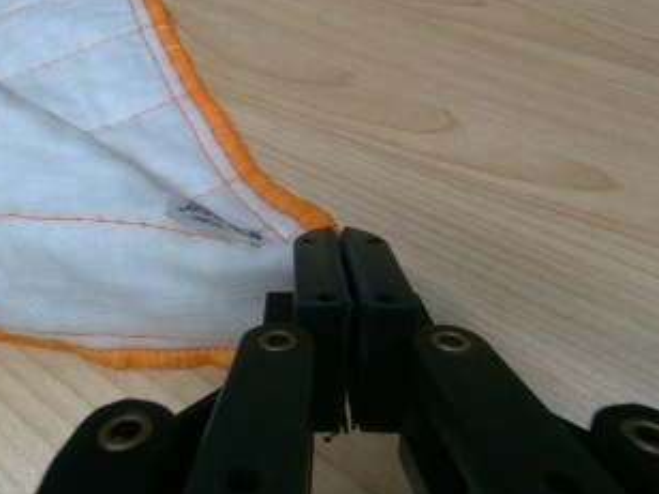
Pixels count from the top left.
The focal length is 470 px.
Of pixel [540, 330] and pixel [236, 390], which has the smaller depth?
pixel [236, 390]
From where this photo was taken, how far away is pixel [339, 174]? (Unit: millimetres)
151 mm
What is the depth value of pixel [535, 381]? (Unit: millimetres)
120 mm
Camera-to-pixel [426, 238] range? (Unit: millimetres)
139 mm
